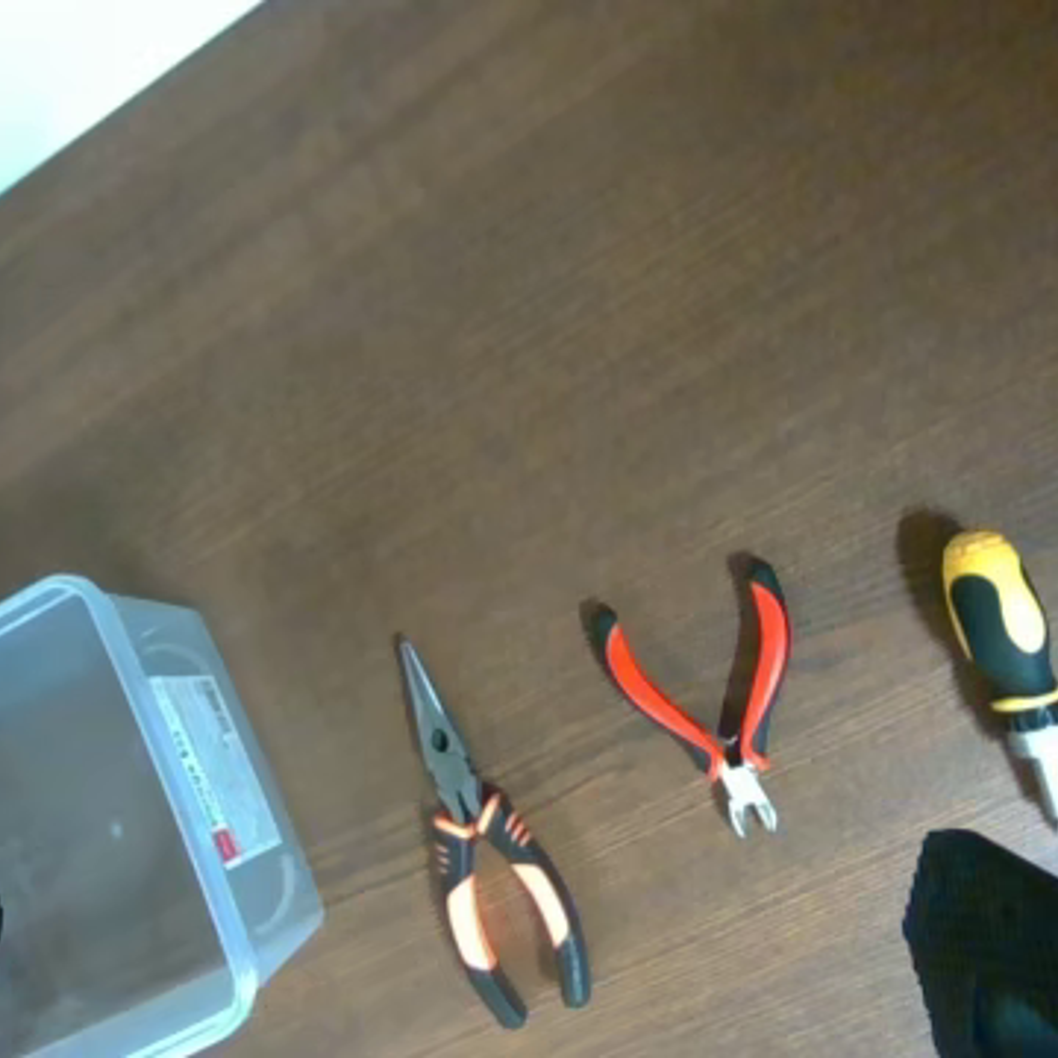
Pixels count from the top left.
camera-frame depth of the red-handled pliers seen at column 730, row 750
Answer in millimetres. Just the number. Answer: 387
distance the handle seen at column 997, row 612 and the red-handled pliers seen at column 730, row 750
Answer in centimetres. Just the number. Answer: 11.2
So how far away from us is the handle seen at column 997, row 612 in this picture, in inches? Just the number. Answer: 13.7
